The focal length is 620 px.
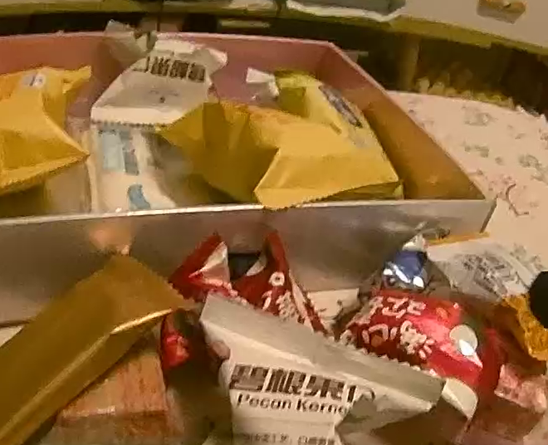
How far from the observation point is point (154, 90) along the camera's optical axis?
1.074 feet

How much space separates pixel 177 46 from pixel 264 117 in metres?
0.093

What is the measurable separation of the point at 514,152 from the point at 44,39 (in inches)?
13.37

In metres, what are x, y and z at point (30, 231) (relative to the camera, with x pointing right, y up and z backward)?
(-0.082, -0.001, -0.198)

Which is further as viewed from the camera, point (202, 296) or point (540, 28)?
point (540, 28)

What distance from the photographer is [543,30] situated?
49.71 inches

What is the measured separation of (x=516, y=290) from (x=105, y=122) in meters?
0.217

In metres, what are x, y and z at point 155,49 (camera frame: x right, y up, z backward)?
(-0.064, 0.095, -0.323)

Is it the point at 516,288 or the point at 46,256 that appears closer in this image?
the point at 46,256

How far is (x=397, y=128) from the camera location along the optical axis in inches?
13.37

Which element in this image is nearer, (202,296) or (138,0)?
(202,296)

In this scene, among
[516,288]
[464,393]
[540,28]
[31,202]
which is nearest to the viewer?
[464,393]

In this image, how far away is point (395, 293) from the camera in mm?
215

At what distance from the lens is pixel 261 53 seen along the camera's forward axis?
399 mm

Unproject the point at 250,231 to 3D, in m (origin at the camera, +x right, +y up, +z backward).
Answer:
(-0.009, -0.003, -0.228)

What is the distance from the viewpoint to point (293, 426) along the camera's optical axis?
149mm

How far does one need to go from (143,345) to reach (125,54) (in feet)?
0.696

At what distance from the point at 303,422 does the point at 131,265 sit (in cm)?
8.5

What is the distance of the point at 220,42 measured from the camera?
38.6 centimetres

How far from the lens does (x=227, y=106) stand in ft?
0.936

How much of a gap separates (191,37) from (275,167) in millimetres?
177

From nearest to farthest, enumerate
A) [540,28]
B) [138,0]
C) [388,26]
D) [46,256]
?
[46,256] < [138,0] < [388,26] < [540,28]

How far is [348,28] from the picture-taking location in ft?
3.806
